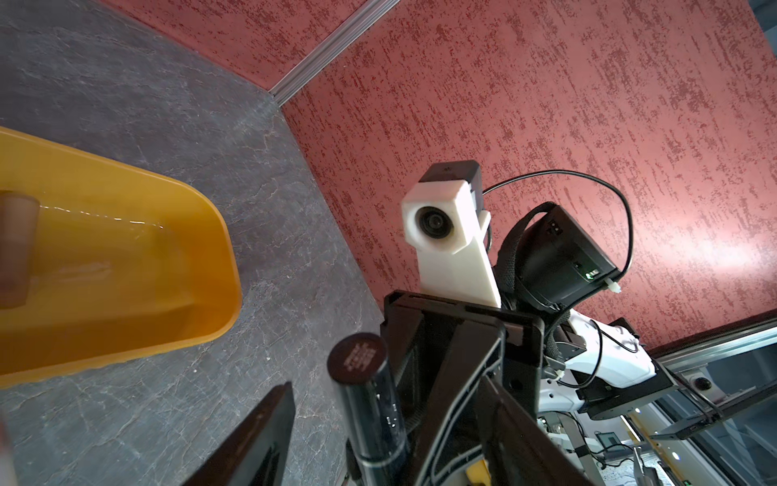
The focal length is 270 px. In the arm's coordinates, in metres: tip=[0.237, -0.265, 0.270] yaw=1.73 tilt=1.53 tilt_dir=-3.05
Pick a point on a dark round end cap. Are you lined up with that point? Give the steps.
Dark round end cap: pixel (357, 357)
Spot straight below the gripper: (385, 395)
Offset right in the picture ≈ -0.019 m
Offset up in the picture ≈ 0.002 m
Picture right, in the arm's axes = (cos(yaw), sin(yaw)) = (cos(1.73), sin(1.73)) = (-0.159, 0.987)
Picture up, in the arm's axes = (-sin(yaw), cos(yaw)) = (-0.987, -0.159)
Move = offset right * picture right + offset up * picture up = -0.019 * (-0.159, 0.987) + 0.002 * (-0.987, -0.159) = (0.001, -0.019) m
Target = tip + move = (0.237, -0.265) + (0.001, -0.019) = (0.238, -0.284) m
Length of the move = sqrt(0.001^2 + (-0.019)^2) = 0.019 m
Lined up (within 0.02 m)? 0.019 < 0.02, so yes
